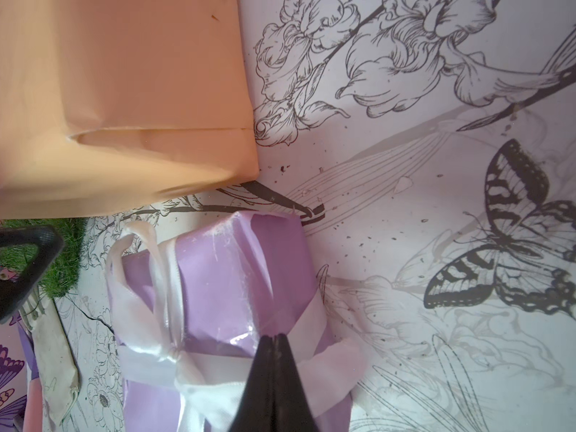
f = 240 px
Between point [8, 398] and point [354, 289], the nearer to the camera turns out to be point [354, 289].
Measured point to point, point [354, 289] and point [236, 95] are 0.153 m apart.
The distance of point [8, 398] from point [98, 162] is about 0.796 m.
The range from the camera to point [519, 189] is 0.129 m.
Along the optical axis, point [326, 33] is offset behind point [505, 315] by 0.039 m.
